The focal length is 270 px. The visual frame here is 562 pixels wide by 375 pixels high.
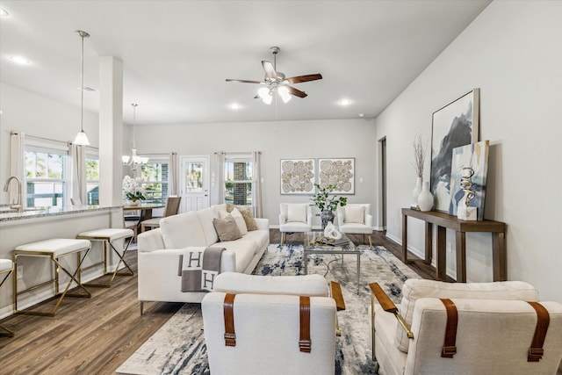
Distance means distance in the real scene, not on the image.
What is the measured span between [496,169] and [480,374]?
7.33 feet

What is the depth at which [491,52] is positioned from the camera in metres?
2.62

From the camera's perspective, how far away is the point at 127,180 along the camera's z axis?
558 centimetres

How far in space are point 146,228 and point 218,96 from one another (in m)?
3.01

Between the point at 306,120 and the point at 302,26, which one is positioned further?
the point at 306,120

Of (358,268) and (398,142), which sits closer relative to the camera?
(358,268)

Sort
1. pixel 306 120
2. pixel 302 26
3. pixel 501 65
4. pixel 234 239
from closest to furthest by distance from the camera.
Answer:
pixel 501 65
pixel 302 26
pixel 234 239
pixel 306 120

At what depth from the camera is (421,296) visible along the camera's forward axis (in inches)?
44.0

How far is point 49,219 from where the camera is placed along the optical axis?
2854 millimetres

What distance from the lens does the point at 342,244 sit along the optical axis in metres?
3.31

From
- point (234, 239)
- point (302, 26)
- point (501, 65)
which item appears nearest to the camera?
point (501, 65)

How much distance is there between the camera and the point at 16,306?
2.50 meters

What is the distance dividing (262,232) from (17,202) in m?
4.45

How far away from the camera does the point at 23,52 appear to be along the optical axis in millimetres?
3590

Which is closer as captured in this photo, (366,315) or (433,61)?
(366,315)

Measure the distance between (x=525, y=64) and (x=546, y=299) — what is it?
6.11 ft

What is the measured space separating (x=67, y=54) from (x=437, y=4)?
15.0 feet

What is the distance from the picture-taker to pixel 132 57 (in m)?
3.73

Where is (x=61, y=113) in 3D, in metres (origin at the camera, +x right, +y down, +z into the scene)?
(-4.73, -1.59, 5.77)

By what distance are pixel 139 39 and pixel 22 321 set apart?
125 inches

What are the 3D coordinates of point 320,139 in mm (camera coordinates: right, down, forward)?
(1062, -1313, 7277)

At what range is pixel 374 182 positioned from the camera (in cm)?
710

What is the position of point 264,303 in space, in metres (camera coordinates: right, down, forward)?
(-0.07, 0.47, 1.08)
